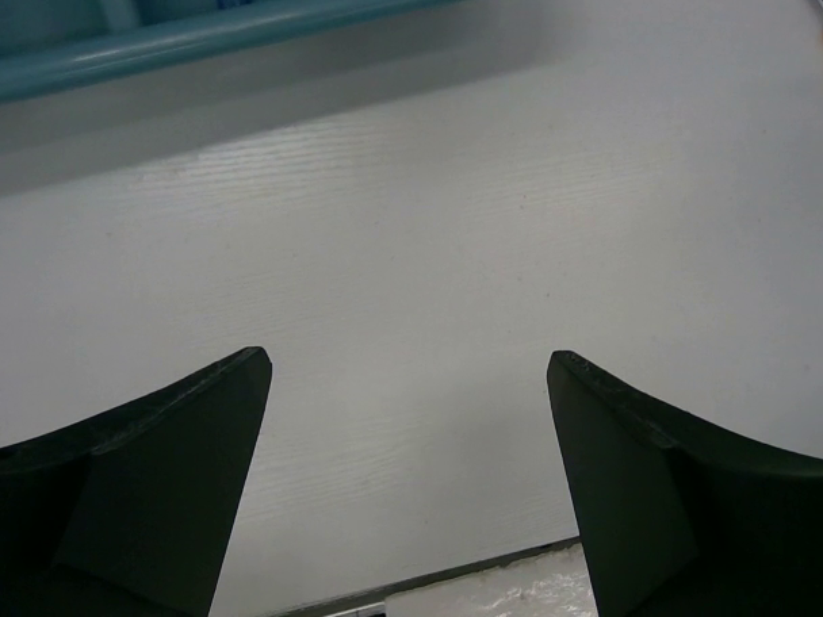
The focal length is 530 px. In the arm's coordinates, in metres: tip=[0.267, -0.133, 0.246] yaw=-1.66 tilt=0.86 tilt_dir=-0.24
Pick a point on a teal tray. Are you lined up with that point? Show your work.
Teal tray: at (76, 25)
Where the gripper would land if lowered vertically: (365, 311)
Error right in the picture: about -0.178 m
Error up in the picture: about 0.179 m
Picture right, in the arm's axes = (cos(yaw), sin(yaw)) = (cos(-1.66), sin(-1.66)) = (-0.089, -0.996)
Picture up, in the arm's axes = (-sin(yaw), cos(yaw)) = (0.996, -0.089)
Move = error right * picture right + error up * picture up = -0.178 * (-0.089, -0.996) + 0.179 * (0.996, -0.089) = (0.194, 0.161) m
Goal = tip + move = (0.267, -0.133) + (0.194, 0.161) = (0.461, 0.028) m
Distance to move = sqrt(0.194^2 + 0.161^2) = 0.252 m
Lined up (within 0.02 m)? 0.252 >= 0.02, so no
